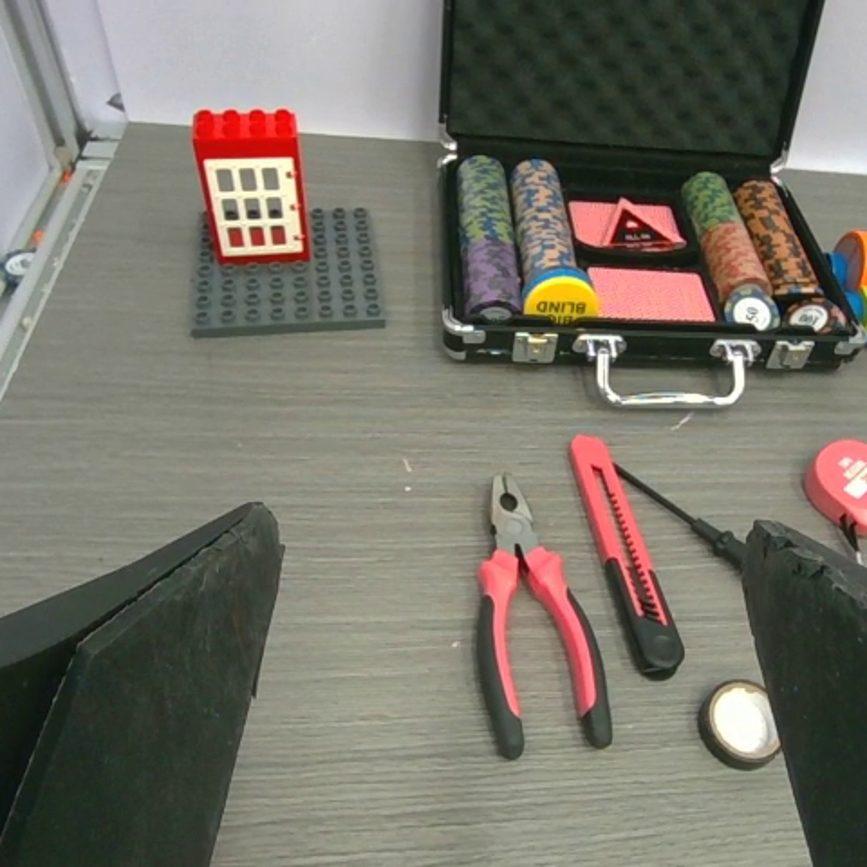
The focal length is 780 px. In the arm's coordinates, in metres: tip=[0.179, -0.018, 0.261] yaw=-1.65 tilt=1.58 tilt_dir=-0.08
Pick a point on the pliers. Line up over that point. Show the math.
Pliers: at (517, 559)
Going straight down, the gripper lands at: (445, 849)
Error right in the image ≈ 0.031 m
Error up in the image ≈ 0.144 m
Image right, in the arm's axes = (cos(yaw), sin(yaw)) = (cos(-1.65), sin(-1.65)) = (-0.079, -0.997)
Image up, in the arm's axes = (-sin(yaw), cos(yaw)) = (0.997, -0.079)
Move = error right * image right + error up * image up = 0.031 * (-0.079, -0.997) + 0.144 * (0.997, -0.079) = (0.141, -0.042) m
Goal = tip + move = (0.179, -0.018) + (0.141, -0.042) = (0.320, -0.060) m
Distance to move = sqrt(0.141^2 + (-0.042)^2) = 0.147 m
Lined up before moving (within 0.02 m)? 0.147 >= 0.02, so no
